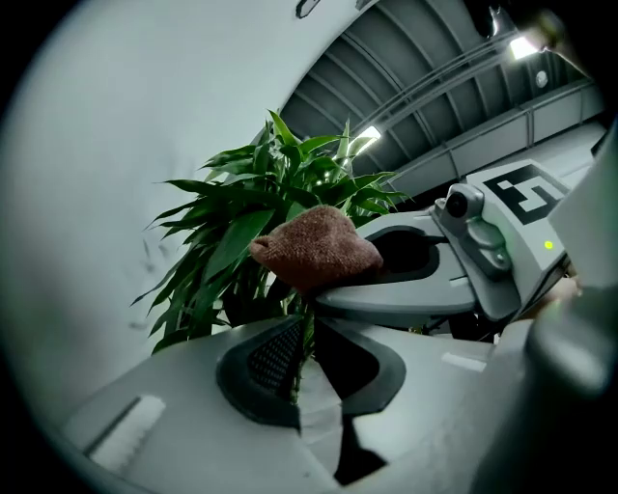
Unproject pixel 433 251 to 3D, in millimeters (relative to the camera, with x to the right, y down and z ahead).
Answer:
(85, 4, 82)

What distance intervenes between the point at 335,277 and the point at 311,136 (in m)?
2.370

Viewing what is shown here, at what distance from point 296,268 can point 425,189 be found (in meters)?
2.676

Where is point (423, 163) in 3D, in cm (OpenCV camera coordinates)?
(151.6, -108.5, 147.3)

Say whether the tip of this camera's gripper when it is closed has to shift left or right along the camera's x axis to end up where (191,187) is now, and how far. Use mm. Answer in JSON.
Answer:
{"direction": "left", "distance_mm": 156}

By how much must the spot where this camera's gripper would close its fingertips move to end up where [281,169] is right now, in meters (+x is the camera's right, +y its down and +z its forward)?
(-0.068, -0.224, 0.190)

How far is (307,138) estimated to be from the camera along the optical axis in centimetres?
178.0

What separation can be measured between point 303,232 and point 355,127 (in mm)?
2224

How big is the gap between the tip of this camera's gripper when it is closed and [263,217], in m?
0.158

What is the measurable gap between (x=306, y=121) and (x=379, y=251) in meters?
2.273

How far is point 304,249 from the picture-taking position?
75 millimetres

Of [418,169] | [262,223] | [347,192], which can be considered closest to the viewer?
[262,223]

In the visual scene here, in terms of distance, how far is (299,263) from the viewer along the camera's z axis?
7.7 centimetres

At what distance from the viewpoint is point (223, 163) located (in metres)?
0.290

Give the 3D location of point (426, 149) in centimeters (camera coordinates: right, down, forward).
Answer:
(173.7, -142.6, 155.8)

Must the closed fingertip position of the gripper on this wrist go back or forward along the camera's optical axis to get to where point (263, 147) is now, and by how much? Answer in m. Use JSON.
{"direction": "forward", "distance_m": 0.169}

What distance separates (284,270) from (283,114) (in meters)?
2.351

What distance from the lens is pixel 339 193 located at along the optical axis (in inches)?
11.78

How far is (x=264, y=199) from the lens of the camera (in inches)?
8.68

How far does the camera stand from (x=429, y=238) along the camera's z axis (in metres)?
0.090

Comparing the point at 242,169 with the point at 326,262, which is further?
the point at 242,169

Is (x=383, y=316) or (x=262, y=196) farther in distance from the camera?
(x=262, y=196)

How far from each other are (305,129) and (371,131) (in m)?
0.909

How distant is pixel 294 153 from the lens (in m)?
0.267

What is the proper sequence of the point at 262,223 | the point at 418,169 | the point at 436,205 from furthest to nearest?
the point at 418,169, the point at 262,223, the point at 436,205

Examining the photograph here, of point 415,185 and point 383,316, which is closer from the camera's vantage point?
point 383,316

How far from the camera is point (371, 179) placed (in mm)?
270
